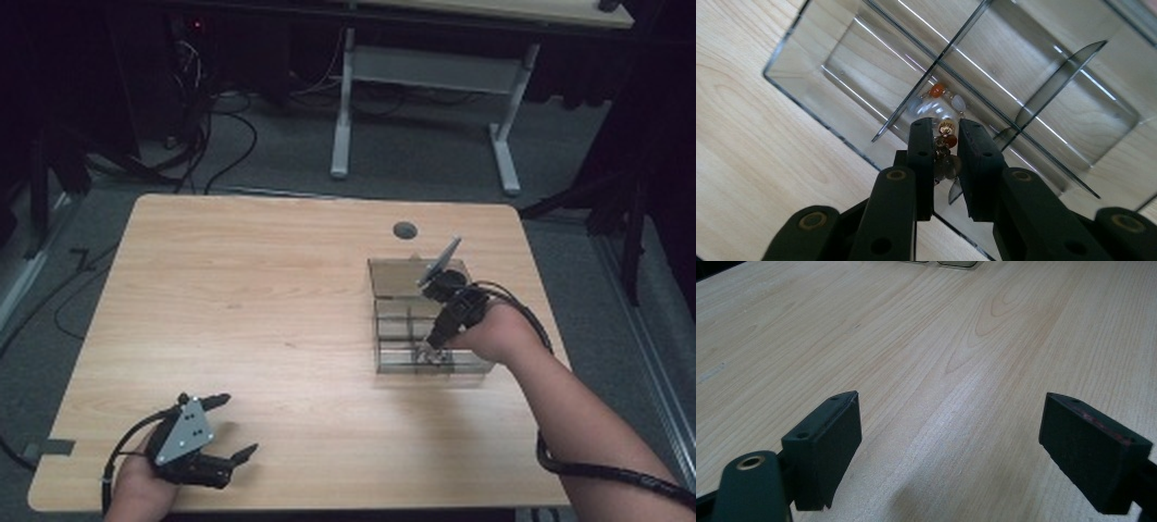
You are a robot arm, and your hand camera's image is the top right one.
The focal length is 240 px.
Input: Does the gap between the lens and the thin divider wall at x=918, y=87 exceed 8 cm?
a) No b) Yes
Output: b)
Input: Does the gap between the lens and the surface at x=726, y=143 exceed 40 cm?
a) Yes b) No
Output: b)
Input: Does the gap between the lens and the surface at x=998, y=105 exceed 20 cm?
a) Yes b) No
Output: b)
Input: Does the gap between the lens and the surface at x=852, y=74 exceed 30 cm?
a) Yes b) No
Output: b)
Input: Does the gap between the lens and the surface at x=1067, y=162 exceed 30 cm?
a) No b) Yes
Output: a)
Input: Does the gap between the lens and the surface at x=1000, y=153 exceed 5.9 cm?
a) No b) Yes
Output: b)
